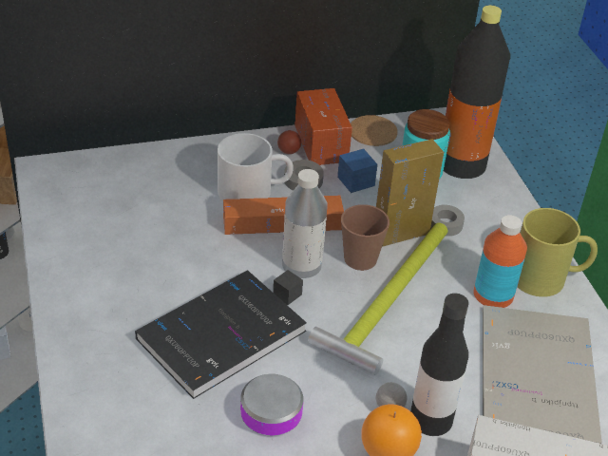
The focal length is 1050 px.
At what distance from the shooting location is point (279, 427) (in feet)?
4.56

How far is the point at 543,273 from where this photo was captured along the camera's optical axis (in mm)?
1599

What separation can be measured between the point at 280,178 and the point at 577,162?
177.5 centimetres

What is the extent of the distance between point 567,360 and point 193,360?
1.779 feet

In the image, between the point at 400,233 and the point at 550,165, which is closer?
the point at 400,233

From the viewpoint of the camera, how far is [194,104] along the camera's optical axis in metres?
1.93

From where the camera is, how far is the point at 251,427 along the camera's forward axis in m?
1.41

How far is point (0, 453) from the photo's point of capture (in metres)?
2.37

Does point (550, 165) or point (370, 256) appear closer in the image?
point (370, 256)

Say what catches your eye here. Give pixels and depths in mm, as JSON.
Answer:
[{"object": "cup", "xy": [364, 224], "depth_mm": 1665}, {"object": "can", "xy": [272, 405], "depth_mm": 1401}]

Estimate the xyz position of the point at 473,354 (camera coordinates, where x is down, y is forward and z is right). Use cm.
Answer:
(18.6, 153.5, 24.9)

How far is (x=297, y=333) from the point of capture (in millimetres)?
1542

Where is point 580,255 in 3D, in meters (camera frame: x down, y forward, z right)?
(0.061, 2.348, 0.622)

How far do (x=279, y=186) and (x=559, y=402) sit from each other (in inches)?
23.97

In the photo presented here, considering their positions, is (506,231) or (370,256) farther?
(370,256)

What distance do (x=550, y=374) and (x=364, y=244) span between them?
33.7cm

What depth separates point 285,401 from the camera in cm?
140.7

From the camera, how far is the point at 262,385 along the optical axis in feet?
4.68
